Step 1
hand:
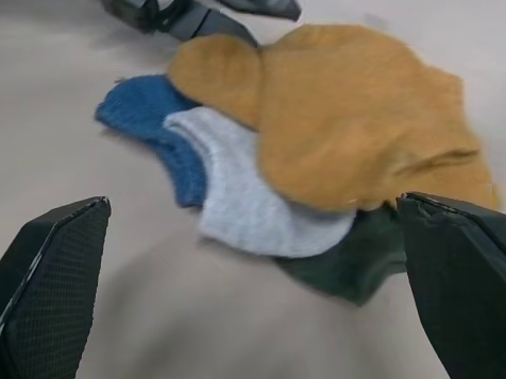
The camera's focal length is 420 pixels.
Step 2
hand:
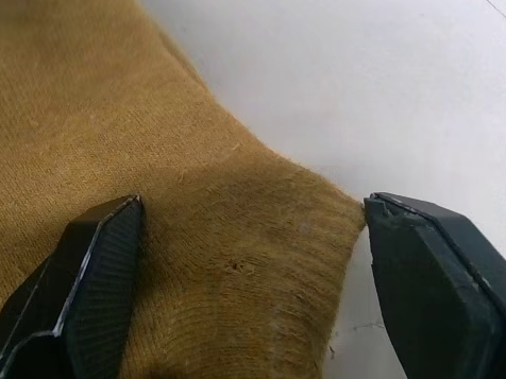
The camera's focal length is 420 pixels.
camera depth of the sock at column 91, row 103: 107 millimetres
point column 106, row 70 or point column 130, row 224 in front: point column 130, row 224
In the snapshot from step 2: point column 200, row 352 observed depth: 83 millimetres
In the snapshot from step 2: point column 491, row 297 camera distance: 65 millimetres
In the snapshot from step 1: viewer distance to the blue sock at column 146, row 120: 191 millimetres
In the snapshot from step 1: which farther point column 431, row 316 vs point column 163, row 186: point column 163, row 186
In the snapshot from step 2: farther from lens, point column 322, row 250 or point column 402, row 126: point column 402, row 126
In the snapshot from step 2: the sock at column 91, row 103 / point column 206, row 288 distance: 58 millimetres
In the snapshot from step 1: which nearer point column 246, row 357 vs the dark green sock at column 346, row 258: point column 246, row 357
